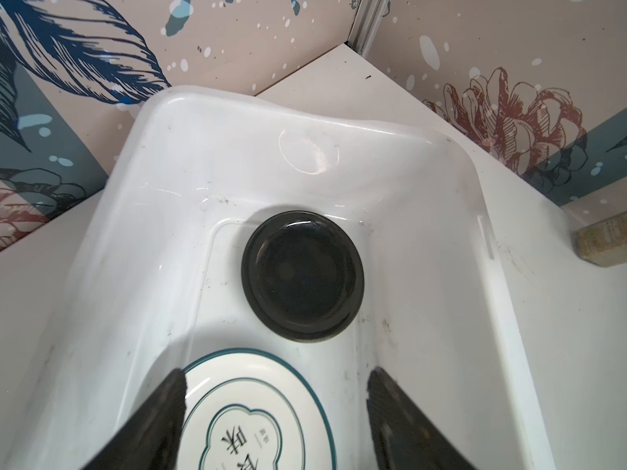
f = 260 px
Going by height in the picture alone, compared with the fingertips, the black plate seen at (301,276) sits higher.
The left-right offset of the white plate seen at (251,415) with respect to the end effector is 2.2 cm left.
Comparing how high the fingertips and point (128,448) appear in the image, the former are higher.
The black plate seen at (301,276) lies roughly 23.8 cm from the fingertips.
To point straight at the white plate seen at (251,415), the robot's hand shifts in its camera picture down.
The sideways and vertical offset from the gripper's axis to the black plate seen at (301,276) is 3.6 cm right and 10.9 cm down.
